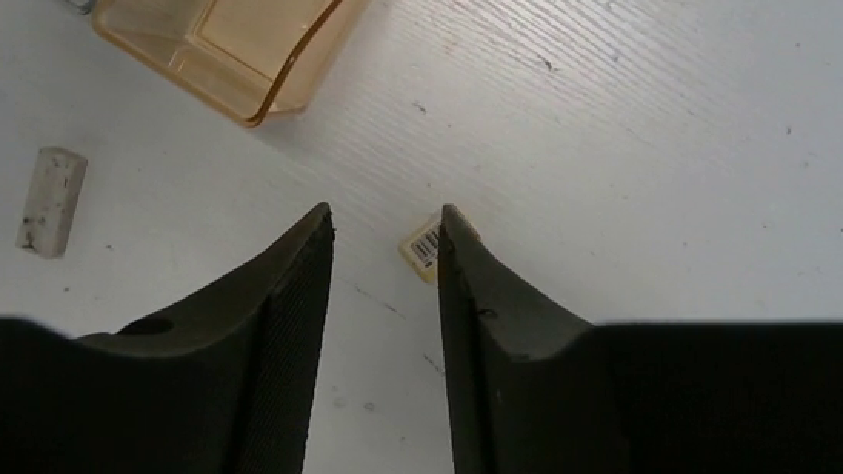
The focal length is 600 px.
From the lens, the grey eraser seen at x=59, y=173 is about 300 mm away.
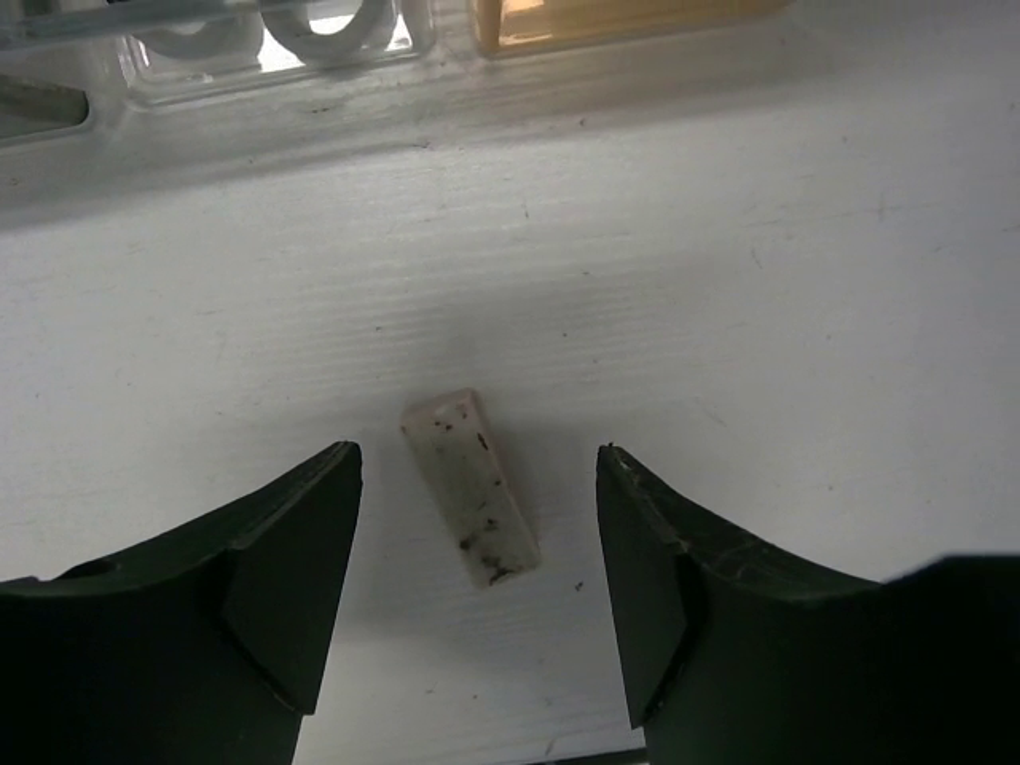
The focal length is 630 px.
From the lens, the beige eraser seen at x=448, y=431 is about 160 mm away.
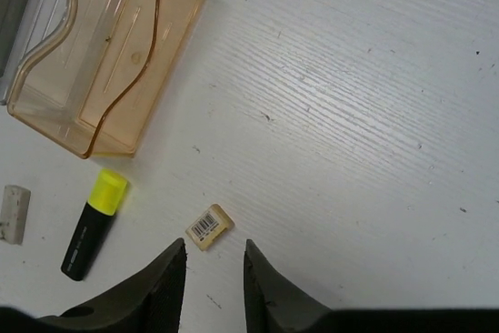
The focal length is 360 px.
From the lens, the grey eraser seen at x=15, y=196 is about 332 mm away.
